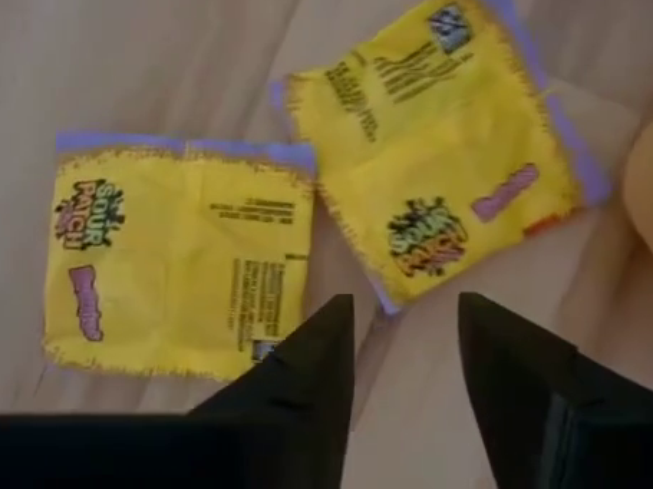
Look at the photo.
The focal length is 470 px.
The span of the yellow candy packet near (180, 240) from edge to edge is 0.079 m.
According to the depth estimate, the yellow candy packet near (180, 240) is 0.140 m from the camera.
